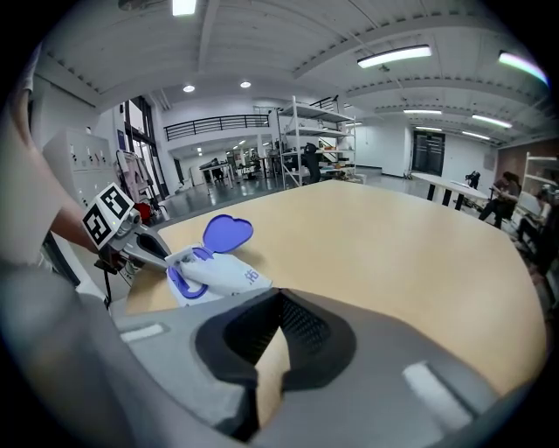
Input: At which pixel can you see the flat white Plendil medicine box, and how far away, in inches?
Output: not in this picture
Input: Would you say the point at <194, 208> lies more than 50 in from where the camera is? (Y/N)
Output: Y
